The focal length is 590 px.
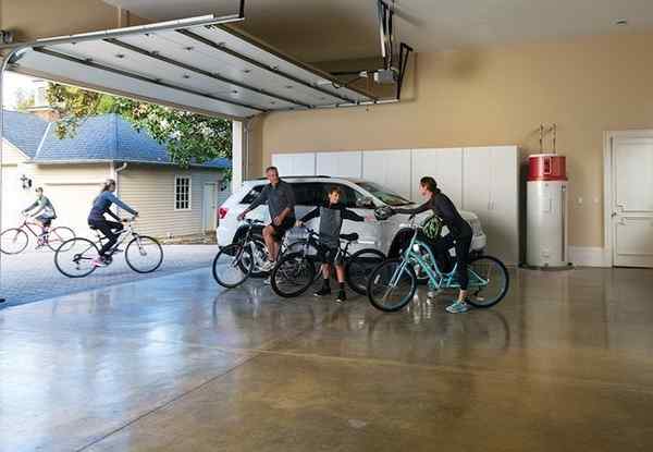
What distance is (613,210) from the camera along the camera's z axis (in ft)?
38.0

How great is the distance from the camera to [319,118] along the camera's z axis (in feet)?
45.9

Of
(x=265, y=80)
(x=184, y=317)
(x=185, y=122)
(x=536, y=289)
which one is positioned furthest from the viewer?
(x=185, y=122)

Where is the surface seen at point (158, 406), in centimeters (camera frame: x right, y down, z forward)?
(-112, 120, 395)

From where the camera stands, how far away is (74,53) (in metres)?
8.39

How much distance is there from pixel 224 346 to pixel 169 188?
55.3ft

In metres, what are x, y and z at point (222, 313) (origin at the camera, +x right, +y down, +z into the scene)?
(-1.25, 1.05, 7.14)

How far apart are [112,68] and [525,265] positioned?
27.4 ft

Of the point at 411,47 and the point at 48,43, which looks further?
the point at 411,47

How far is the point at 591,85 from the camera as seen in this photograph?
11641 mm

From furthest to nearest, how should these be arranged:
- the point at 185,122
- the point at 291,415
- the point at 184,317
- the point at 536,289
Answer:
the point at 185,122, the point at 536,289, the point at 184,317, the point at 291,415

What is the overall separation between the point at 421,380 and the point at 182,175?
1900 cm

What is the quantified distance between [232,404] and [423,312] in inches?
143

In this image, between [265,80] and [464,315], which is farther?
[265,80]

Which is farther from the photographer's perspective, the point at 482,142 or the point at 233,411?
the point at 482,142

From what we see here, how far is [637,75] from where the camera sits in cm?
1134

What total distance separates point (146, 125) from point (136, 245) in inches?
294

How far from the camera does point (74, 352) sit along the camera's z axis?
539 cm

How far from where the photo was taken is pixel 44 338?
5918 millimetres

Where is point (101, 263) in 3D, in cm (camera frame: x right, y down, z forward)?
(-394, 65, 1041)

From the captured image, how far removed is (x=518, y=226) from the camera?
1184 centimetres

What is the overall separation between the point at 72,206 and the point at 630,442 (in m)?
20.0

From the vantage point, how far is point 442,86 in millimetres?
12711
